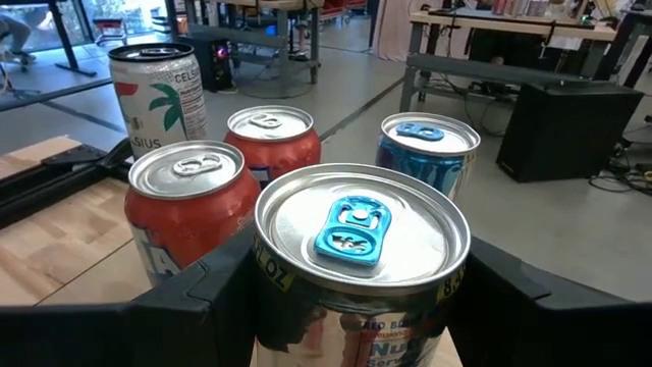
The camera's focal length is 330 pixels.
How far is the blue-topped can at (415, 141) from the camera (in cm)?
17.0
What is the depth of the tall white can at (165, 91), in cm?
21.4
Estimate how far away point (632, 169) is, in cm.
213.0
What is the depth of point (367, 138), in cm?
253.2
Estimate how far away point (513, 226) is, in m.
1.687
